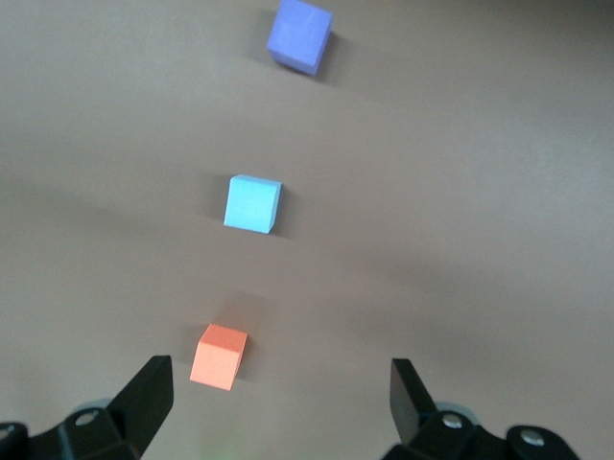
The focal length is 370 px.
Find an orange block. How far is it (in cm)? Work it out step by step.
Location: (221, 344)
Opposite edges: (210, 385), (226, 328)
Size in the image = sqrt((226 - 210)^2 + (385 - 328)^2) = 59 px
Actual size: about 8.3 cm
Distance from the camera = focal length * actual size / size in the image = 370 * 8.3 / 59 = 52.1 cm
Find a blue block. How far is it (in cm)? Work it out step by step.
Location: (301, 26)
Opposite edges: (272, 26), (326, 44)
Size in the image = sqrt((326 - 272)^2 + (44 - 26)^2) = 57 px
Actual size: about 6.4 cm
Distance from the camera = focal length * actual size / size in the image = 370 * 6.4 / 57 = 41.5 cm
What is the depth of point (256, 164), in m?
0.515
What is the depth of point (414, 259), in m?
0.540
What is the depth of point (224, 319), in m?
0.570
